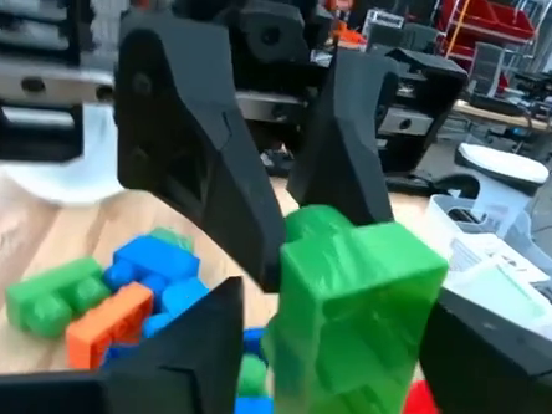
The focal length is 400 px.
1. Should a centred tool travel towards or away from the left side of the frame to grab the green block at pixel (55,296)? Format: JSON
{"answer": "towards"}
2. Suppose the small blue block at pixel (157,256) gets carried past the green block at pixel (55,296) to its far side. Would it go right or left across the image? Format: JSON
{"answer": "left"}
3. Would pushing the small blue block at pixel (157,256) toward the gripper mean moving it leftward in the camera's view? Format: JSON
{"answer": "no"}
